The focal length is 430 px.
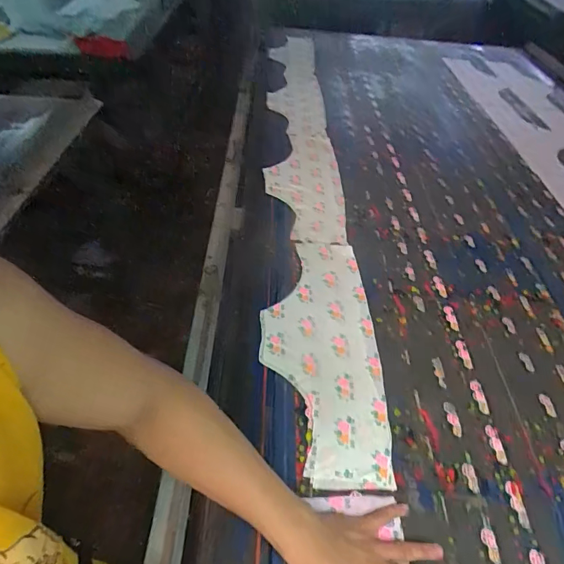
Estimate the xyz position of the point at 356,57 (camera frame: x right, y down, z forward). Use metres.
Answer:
(0.332, -1.006, 1.909)

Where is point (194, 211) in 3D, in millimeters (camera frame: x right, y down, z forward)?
(-148, -119, 724)

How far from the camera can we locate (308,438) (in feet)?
1.89

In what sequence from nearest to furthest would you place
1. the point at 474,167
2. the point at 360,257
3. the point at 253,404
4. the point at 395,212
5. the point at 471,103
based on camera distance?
the point at 253,404 < the point at 360,257 < the point at 395,212 < the point at 474,167 < the point at 471,103

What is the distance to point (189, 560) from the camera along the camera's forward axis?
46.8 cm

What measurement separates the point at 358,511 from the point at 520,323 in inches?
18.09

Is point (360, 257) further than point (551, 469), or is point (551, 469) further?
point (360, 257)

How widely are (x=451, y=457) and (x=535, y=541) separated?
12.2 centimetres

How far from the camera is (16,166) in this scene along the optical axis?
0.69 m

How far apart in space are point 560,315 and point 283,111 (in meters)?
0.94

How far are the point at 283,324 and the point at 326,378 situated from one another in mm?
122

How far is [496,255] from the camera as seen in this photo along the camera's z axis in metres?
0.91

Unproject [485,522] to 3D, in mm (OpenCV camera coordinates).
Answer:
(244, 289, 513)

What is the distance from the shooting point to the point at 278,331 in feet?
2.29

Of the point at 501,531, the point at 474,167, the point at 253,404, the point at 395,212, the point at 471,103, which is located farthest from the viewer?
the point at 471,103

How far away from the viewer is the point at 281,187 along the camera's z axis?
1001 mm

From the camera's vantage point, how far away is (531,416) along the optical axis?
62.8 centimetres

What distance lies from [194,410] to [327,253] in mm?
486

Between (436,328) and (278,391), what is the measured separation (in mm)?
300

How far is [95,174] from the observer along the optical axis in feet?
2.30

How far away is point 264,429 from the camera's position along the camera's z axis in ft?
1.91

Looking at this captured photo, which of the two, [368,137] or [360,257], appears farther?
[368,137]
